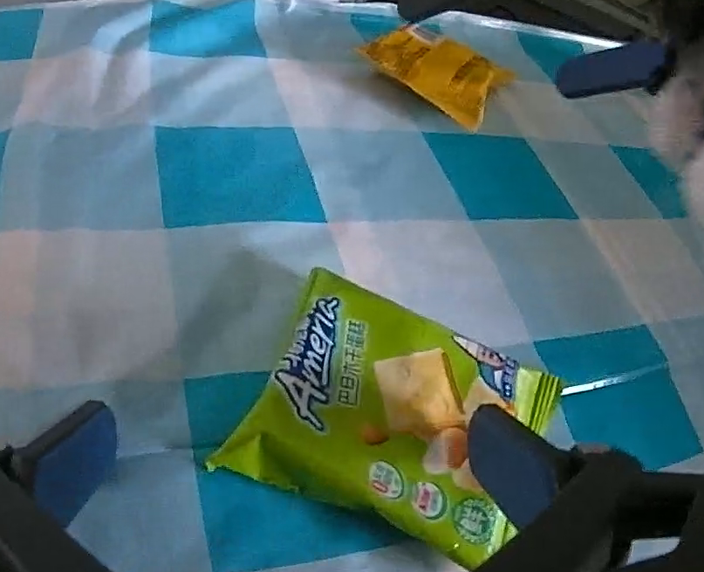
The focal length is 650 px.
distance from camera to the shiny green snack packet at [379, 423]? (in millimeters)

About 161 millimeters.

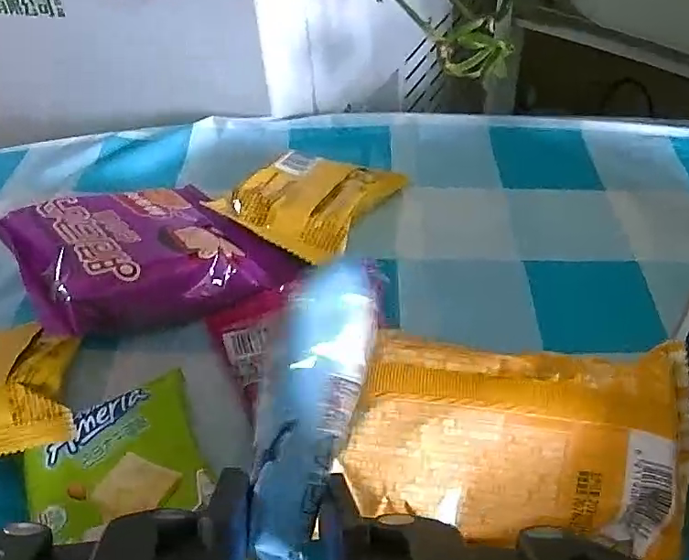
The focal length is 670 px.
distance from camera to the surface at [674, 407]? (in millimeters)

About 191 millimeters.

